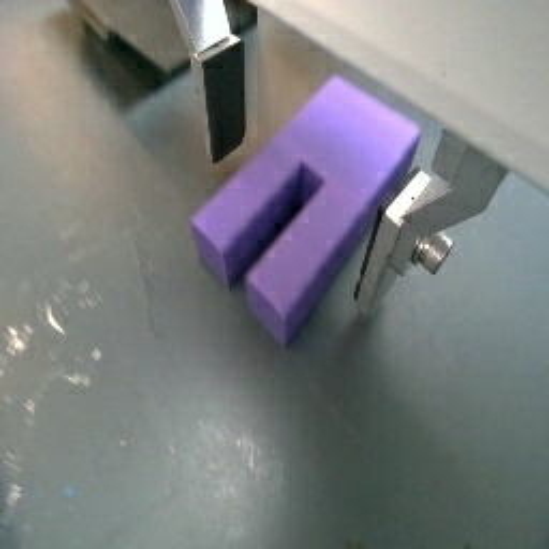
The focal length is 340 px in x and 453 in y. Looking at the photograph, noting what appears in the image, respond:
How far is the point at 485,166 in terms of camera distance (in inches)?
3.25

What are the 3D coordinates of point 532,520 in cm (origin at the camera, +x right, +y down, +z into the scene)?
(8.6, 5.9, 10.9)

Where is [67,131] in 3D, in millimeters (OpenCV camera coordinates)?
(-118, -64, 197)

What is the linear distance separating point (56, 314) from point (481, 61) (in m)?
0.161

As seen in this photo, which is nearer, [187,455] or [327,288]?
[187,455]

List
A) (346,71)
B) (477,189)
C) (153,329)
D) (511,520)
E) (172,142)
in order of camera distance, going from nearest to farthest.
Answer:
(477,189) < (511,520) < (153,329) < (172,142) < (346,71)

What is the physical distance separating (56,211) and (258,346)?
119 millimetres

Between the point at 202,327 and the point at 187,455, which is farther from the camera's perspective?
the point at 202,327

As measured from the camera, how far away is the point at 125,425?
125mm

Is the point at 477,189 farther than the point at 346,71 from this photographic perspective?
No

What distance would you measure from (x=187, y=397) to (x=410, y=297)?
9.8cm

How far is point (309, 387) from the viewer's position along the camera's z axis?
12.9cm

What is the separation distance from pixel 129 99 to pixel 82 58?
5.5 centimetres

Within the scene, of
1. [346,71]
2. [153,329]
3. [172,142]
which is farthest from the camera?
[346,71]

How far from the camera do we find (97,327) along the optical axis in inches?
5.60

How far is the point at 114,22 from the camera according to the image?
235 mm

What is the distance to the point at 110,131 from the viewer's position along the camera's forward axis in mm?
196

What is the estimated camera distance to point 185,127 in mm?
195

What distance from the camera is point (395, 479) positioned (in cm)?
11.5

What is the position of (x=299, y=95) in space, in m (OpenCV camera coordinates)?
(0.019, -0.083, 0.205)

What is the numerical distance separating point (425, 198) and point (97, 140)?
17.8 cm

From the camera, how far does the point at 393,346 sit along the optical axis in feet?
0.444

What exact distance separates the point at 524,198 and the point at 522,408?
8.6 cm
